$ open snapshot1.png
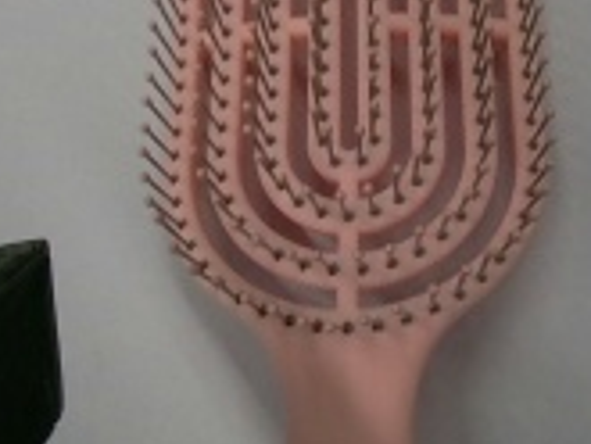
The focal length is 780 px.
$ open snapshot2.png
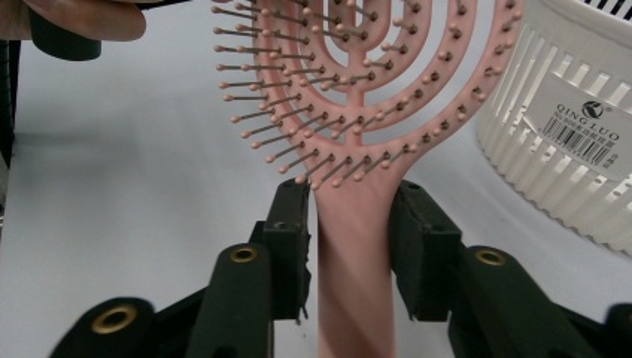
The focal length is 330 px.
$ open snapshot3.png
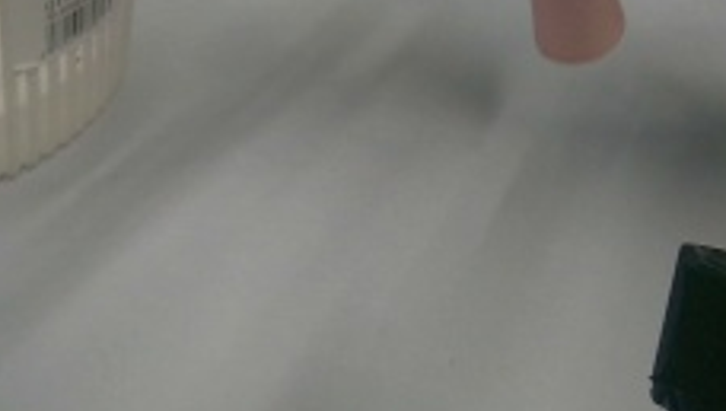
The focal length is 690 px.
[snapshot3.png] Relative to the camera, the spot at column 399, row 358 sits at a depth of 21.4 centimetres.
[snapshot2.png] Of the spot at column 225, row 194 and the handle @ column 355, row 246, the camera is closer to the handle @ column 355, row 246.
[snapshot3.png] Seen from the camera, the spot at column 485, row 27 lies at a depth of 37.8 centimetres.
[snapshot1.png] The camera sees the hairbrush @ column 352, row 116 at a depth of 14.2 centimetres.
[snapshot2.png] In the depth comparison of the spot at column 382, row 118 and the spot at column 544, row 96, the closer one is the spot at column 382, row 118.
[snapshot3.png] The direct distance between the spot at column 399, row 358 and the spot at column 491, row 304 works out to 4.4 centimetres.
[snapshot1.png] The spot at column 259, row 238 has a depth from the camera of 13.4 centimetres.
